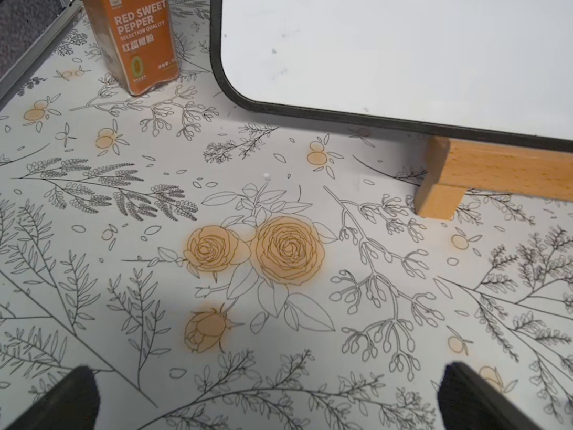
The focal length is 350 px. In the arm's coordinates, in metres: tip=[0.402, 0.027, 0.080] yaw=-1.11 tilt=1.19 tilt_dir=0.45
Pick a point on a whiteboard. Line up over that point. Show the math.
Whiteboard: at (492, 2)
Going straight down, the gripper lands at: (258, 423)
Error right in the picture ≈ 0.098 m
Error up in the picture ≈ 0.129 m
Picture right, in the arm's axes = (cos(yaw), sin(yaw)) = (cos(-1.11), sin(-1.11)) = (0.445, -0.896)
Picture up, in the arm's axes = (-sin(yaw), cos(yaw)) = (0.896, 0.445)
Move = error right × picture right + error up × picture up = 0.098 × (0.445, -0.896) + 0.129 × (0.896, 0.445) = (0.159, -0.030) m
Goal = tip + move = (0.402, 0.027) + (0.159, -0.030) = (0.561, -0.003) m
Distance to move = √(0.159² + (-0.030)²) = 0.162 m
Lined up already (within 0.02 m)? 0.162 ≥ 0.02, so no
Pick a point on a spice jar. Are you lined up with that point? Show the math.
Spice jar: at (126, 2)
Going straight down, the gripper lands at: (258, 423)
Error right in the picture ≈ -0.082 m
Error up in the picture ≈ 0.187 m
Picture right, in the arm's axes = (cos(yaw), sin(yaw)) = (cos(-1.11), sin(-1.11)) = (0.445, -0.896)
Picture up, in the arm's axes = (-sin(yaw), cos(yaw)) = (0.896, 0.445)
Move = error right × picture right + error up × picture up = -0.082 × (0.445, -0.896) + 0.187 × (0.896, 0.445) = (0.131, 0.157) m
Goal = tip + move = (0.402, 0.027) + (0.131, 0.157) = (0.533, 0.184) m
Distance to move = √(0.131² + 0.157²) = 0.204 m
Lined up (within 0.02 m)? 0.204 ≥ 0.02, so no
